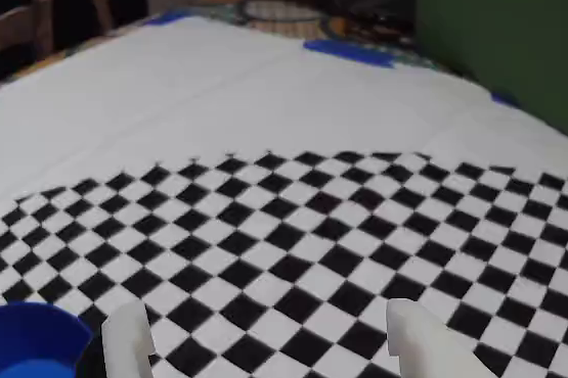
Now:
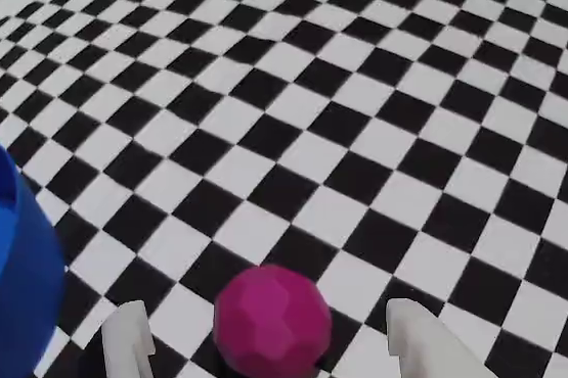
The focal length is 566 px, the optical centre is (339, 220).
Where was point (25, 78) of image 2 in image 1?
[87, 257]
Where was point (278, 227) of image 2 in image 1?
out of view
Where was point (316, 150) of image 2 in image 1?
[345, 361]
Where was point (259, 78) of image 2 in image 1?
[299, 296]
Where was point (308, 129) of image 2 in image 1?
[339, 343]
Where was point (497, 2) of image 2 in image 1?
[503, 227]
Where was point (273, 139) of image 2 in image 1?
[310, 349]
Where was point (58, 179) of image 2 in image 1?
hidden
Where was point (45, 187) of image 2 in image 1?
hidden
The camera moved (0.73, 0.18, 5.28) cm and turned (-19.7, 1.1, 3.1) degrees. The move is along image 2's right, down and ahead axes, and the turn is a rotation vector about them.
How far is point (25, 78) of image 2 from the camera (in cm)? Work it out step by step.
Same point in image 1: (87, 257)
Lens distortion: too large to triangulate
Estimated depth ≈ 24.8 cm
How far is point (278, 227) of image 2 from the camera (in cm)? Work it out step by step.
Same point in image 1: out of view, so can't triangulate
Estimated depth ≈ 19.5 cm
